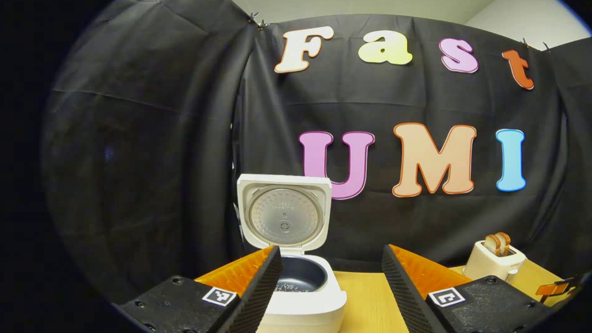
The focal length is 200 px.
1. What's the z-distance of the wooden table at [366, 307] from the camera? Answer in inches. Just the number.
16.0
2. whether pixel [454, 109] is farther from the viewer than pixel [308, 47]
No
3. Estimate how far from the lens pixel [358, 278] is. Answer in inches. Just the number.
22.8
